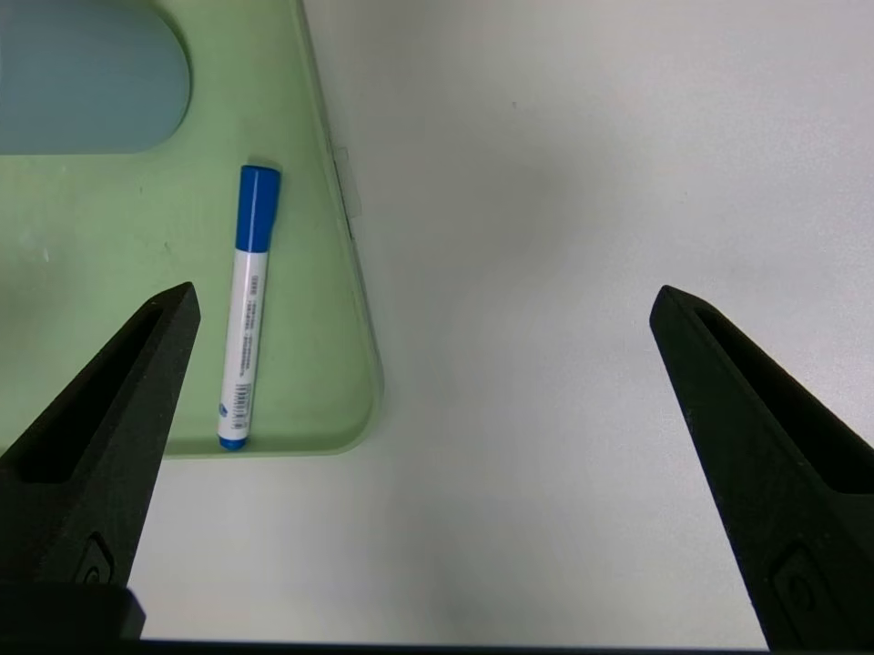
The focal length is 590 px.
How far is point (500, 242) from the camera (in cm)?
24.6
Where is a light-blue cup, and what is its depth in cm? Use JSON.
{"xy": [5, 75], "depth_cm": 18.6}
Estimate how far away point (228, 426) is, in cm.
30.3
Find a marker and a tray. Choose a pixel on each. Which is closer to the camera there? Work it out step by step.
Marker: pixel (259, 178), depth ~ 26.3 cm
Tray: pixel (13, 251), depth ~ 35.6 cm
Depths: 26.3 < 35.6
Answer: marker
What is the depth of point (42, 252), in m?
0.35
